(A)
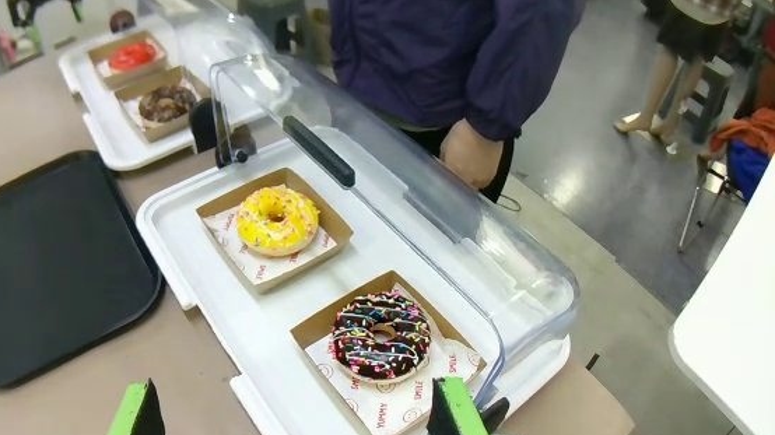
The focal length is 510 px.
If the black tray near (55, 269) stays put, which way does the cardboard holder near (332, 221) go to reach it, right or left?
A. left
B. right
A. left
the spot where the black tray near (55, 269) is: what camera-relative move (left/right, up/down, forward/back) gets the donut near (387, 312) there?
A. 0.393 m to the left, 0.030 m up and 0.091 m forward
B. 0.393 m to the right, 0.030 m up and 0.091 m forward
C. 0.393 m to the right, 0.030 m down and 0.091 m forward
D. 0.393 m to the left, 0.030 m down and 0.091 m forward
A. 0.393 m to the left, 0.030 m up and 0.091 m forward
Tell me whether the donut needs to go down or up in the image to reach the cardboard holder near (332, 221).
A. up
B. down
A. up
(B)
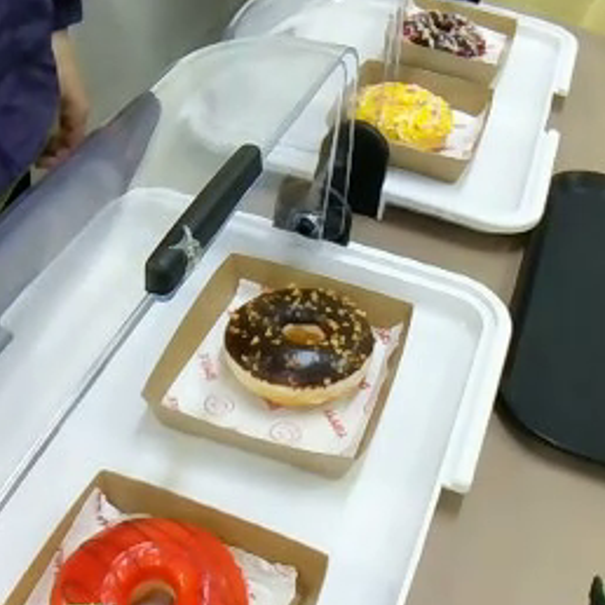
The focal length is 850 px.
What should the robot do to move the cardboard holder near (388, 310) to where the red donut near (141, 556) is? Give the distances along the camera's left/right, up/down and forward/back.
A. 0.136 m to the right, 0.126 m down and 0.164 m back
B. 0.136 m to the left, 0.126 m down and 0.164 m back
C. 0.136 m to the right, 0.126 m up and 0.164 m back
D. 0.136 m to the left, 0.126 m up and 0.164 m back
B. 0.136 m to the left, 0.126 m down and 0.164 m back
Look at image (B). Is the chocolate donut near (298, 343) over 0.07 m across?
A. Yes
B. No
A. Yes
